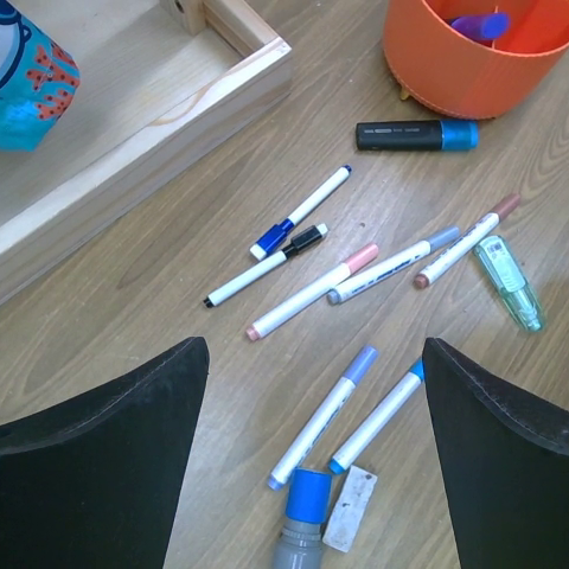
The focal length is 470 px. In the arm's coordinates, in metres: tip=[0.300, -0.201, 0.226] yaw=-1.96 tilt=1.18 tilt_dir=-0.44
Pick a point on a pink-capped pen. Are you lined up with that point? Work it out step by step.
Pink-capped pen: at (350, 266)
Where the gripper would land if it went straight down: (295, 398)
Offset right in the picture ≈ 0.042 m
Offset up in the picture ≈ 0.101 m
Picture right, in the arm's axes = (cos(yaw), sin(yaw)) = (cos(-1.96), sin(-1.96)) = (-0.379, -0.925)
Picture up, in the arm's axes = (-sin(yaw), cos(yaw)) = (0.925, -0.379)
Move = offset right × picture right + offset up × picture up = 0.042 × (-0.379, -0.925) + 0.101 × (0.925, -0.379) = (0.078, -0.077) m
Target = tip + move = (0.300, -0.201) + (0.078, -0.077) = (0.378, -0.278) m
Distance to move = √(0.078² + (-0.077)²) = 0.110 m
Lined up (within 0.02 m)? 0.110 ≥ 0.02, so no
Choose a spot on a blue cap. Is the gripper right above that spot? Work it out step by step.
Blue cap: at (311, 486)
Where the gripper would land if it went straight down: (295, 398)
Offset right in the picture ≈ 0.011 m
Offset up in the picture ≈ -0.059 m
Picture right, in the arm's axes = (cos(yaw), sin(yaw)) = (cos(-1.96), sin(-1.96)) = (-0.379, -0.925)
Picture up, in the arm's axes = (-sin(yaw), cos(yaw)) = (0.925, -0.379)
Move = offset right × picture right + offset up × picture up = 0.011 × (-0.379, -0.925) + (-0.059) × (0.925, -0.379) = (-0.059, 0.012) m
Target = tip + move = (0.300, -0.201) + (-0.059, 0.012) = (0.241, -0.189) m
Distance to move = √((-0.059)² + 0.012²) = 0.060 m
Lined up (within 0.02 m)? 0.060 ≥ 0.02, so no
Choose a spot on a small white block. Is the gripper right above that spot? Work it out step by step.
Small white block: at (350, 506)
Where the gripper would land if it went straight down: (295, 398)
Offset right in the picture ≈ 0.039 m
Offset up in the picture ≈ -0.075 m
Picture right, in the arm's axes = (cos(yaw), sin(yaw)) = (cos(-1.96), sin(-1.96)) = (-0.379, -0.925)
Picture up, in the arm's axes = (-sin(yaw), cos(yaw)) = (0.925, -0.379)
Move = offset right × picture right + offset up × picture up = 0.039 × (-0.379, -0.925) + (-0.075) × (0.925, -0.379) = (-0.084, -0.008) m
Target = tip + move = (0.300, -0.201) + (-0.084, -0.008) = (0.216, -0.209) m
Distance to move = √((-0.084)² + (-0.008)²) = 0.084 m
Lined up (within 0.02 m)? 0.084 ≥ 0.02, so no
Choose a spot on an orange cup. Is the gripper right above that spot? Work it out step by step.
Orange cup: at (464, 77)
Where the gripper would land if it went straight down: (295, 398)
Offset right in the picture ≈ 0.122 m
Offset up in the picture ≈ 0.233 m
Picture right, in the arm's axes = (cos(yaw), sin(yaw)) = (cos(-1.96), sin(-1.96)) = (-0.379, -0.925)
Picture up, in the arm's axes = (-sin(yaw), cos(yaw)) = (0.925, -0.379)
Move = offset right × picture right + offset up × picture up = 0.122 × (-0.379, -0.925) + 0.233 × (0.925, -0.379) = (0.169, -0.201) m
Target = tip + move = (0.300, -0.201) + (0.169, -0.201) = (0.469, -0.402) m
Distance to move = √(0.169² + (-0.201)²) = 0.263 m
Lined up (within 0.02 m)? 0.263 ≥ 0.02, so no
